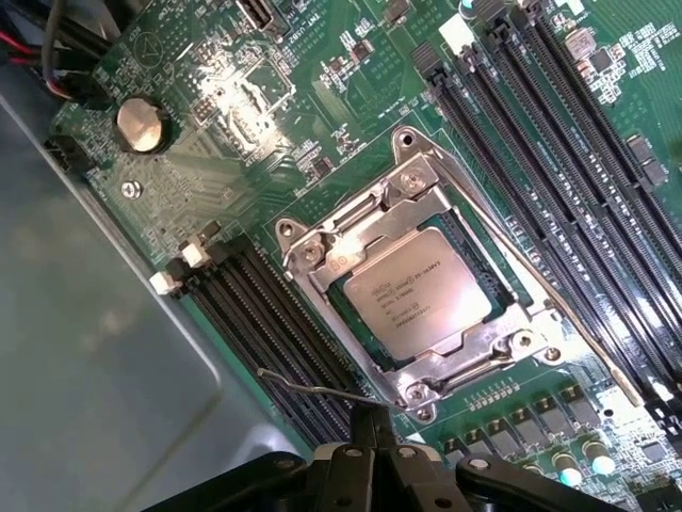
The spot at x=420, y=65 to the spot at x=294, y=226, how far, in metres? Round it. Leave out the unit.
0.07
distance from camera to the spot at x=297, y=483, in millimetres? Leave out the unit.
97
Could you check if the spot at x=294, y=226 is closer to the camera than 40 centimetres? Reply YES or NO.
YES.
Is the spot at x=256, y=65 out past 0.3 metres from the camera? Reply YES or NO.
NO.
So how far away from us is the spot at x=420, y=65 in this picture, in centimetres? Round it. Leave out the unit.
12
